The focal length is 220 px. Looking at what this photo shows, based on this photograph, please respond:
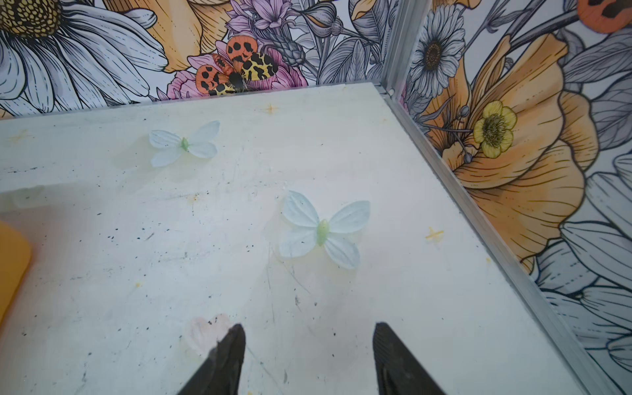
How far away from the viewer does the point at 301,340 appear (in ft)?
0.602

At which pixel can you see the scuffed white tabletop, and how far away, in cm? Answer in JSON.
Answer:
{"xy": [137, 239], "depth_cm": 23.3}

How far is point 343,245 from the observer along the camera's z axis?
23.1 centimetres

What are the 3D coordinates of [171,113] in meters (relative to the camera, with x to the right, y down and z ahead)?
(-0.227, -0.136, 0.361)

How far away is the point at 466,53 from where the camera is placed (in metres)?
0.313

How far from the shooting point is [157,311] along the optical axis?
19.5 cm

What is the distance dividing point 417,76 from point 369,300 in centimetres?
39.7

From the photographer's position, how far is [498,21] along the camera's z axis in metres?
0.266

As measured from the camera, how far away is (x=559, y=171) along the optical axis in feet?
0.763

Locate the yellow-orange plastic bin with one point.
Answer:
(12, 263)

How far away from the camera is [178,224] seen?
0.245 meters

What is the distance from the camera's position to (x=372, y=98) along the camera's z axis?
389mm

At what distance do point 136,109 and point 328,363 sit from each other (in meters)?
0.446

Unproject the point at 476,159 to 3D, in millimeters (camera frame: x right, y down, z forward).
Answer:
(241, -58, 322)

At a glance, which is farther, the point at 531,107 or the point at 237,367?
the point at 531,107

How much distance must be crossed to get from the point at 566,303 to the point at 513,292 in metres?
0.087

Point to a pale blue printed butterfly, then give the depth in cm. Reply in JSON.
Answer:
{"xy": [323, 230], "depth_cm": 24.1}

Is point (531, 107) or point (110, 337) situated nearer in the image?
point (110, 337)

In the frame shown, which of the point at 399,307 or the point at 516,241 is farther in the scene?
the point at 516,241

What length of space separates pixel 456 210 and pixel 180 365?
1.007ft
